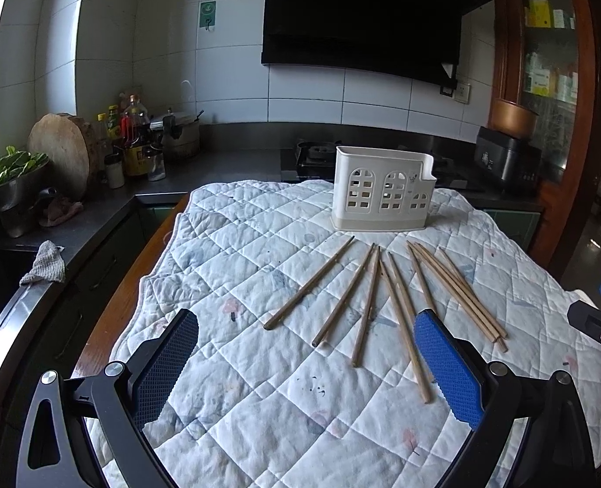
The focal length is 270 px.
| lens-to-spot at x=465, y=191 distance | 81.5 centimetres |
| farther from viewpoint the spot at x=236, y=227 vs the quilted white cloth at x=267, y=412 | the spot at x=236, y=227 |
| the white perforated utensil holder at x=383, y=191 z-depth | 45.3 centimetres |
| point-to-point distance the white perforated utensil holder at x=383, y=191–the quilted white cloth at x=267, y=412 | 38.8 centimetres |
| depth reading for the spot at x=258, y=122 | 108.3 centimetres |
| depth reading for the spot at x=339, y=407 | 21.3 centimetres |
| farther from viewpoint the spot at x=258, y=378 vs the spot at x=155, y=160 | the spot at x=155, y=160 |
